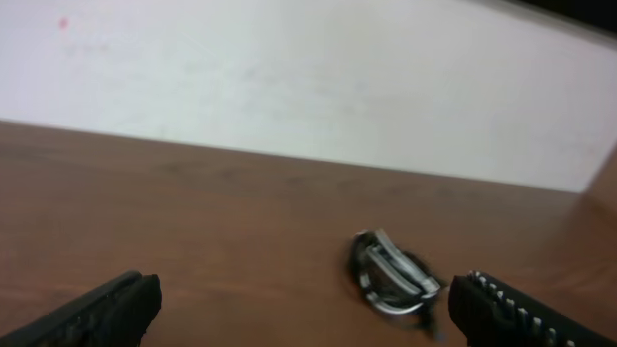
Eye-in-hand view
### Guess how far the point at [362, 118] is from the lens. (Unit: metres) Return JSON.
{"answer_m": 0.652}

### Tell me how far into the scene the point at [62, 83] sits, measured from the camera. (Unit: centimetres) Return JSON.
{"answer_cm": 50.3}

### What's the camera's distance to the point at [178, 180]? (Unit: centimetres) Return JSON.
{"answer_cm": 47.9}

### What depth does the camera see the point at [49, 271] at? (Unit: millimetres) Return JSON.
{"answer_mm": 295}

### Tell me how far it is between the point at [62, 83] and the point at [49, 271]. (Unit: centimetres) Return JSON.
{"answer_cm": 34.4}

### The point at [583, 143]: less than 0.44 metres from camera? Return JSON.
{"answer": false}

